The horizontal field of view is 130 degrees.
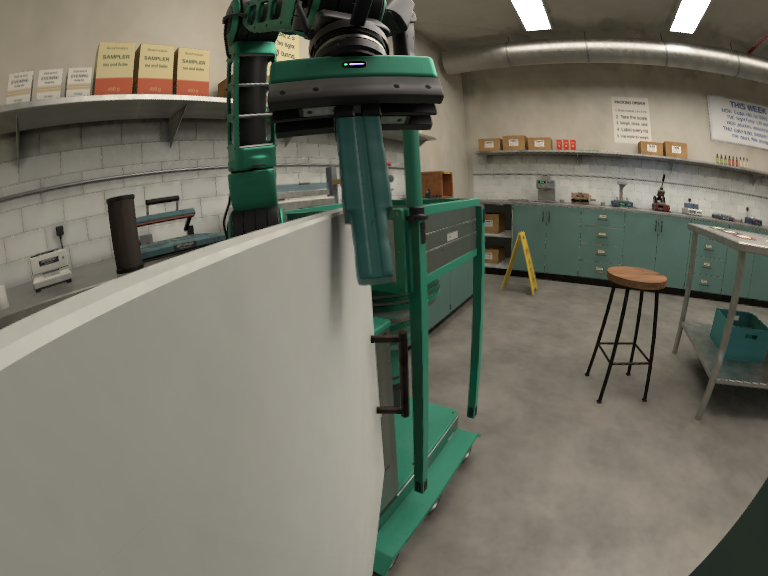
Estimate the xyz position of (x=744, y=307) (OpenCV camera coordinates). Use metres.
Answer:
(3.961, 0.214, 2.209)

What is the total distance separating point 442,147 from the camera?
371.3 cm

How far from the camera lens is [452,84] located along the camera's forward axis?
12.554ft

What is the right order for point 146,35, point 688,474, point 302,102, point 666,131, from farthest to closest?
point 666,131
point 146,35
point 688,474
point 302,102

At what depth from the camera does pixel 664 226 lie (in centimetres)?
267.8

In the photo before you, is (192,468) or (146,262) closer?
(192,468)

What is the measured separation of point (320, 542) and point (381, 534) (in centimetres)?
85.2

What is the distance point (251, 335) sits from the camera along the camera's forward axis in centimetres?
10.1

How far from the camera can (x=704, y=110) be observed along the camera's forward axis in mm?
2380

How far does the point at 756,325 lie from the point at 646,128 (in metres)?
2.987

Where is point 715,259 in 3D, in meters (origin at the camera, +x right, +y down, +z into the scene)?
(3.533, -0.304, 2.381)

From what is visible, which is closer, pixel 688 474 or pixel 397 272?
pixel 397 272

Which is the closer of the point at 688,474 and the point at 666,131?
the point at 688,474

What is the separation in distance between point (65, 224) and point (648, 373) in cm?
278.5

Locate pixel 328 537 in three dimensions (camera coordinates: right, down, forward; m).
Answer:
(-0.032, 0.146, 0.159)

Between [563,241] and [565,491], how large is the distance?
9.939ft

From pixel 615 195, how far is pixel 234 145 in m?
4.332

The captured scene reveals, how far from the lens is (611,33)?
235.7cm

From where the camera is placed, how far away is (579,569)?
653mm

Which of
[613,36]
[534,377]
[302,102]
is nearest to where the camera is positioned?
[302,102]

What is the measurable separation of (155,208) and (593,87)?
463.2 cm

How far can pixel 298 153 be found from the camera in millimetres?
1993

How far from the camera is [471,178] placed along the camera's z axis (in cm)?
444.9
